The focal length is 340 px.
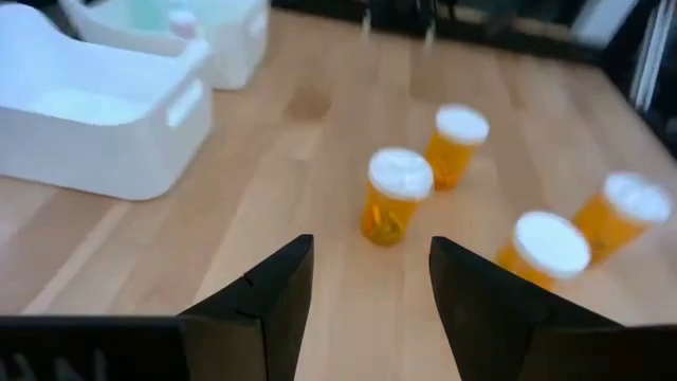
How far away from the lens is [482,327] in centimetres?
7.4

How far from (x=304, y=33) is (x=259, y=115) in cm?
23.1

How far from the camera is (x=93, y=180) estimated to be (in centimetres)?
25.4

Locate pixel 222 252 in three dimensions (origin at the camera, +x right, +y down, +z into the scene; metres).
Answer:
(-0.087, 0.043, 0.249)

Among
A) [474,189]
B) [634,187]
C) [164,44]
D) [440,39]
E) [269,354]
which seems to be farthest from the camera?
[440,39]

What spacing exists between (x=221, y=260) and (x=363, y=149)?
0.578ft

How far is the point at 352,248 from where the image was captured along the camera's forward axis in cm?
26.6

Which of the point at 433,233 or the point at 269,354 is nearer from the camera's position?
the point at 269,354

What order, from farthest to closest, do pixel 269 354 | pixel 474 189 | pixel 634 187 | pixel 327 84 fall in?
1. pixel 327 84
2. pixel 474 189
3. pixel 634 187
4. pixel 269 354

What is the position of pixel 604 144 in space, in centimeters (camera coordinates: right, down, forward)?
(31.9, -6.0, 41.1)

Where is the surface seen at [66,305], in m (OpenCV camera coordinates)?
(-0.171, 0.069, 0.210)

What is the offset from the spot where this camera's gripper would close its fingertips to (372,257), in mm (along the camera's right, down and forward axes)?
(14, 30, 152)

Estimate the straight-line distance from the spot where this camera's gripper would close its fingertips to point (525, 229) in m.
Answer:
0.14

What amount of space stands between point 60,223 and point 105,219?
29 millimetres

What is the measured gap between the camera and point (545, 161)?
373mm

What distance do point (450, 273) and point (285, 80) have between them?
384 millimetres

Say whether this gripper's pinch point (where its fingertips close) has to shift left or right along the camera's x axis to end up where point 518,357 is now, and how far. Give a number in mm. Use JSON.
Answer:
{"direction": "right", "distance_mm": 22}

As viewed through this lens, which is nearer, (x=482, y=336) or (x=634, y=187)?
(x=482, y=336)

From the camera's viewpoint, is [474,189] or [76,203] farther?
[474,189]

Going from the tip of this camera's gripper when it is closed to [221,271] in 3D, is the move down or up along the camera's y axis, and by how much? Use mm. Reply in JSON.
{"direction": "down", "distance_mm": 35}

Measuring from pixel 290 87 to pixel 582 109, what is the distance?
0.40 meters

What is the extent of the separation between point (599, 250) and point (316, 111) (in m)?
0.29

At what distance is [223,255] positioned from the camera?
24.7 centimetres

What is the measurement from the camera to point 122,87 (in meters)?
0.34

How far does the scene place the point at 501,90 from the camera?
0.47 metres

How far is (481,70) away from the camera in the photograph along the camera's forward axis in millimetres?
512

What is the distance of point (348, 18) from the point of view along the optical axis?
1.889 feet
